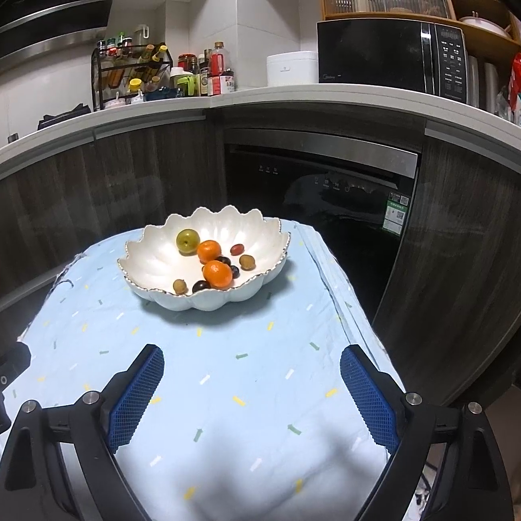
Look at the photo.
how far apart the white scalloped bowl at <156, 259> and the light blue tablecloth at <232, 344>
Answer: About 9.5 inches.
how far apart the oven at <328, 192> and the green apple at <188, 241>
Answer: About 13.1 inches.
narrower than 0.92 inches, the green apple at <188, 241>? Reply YES or NO.
Answer: NO.
Can you tell me whether the light blue tablecloth at <232, 344> or the oven at <328, 192> is closer to the camera?
Answer: The light blue tablecloth.
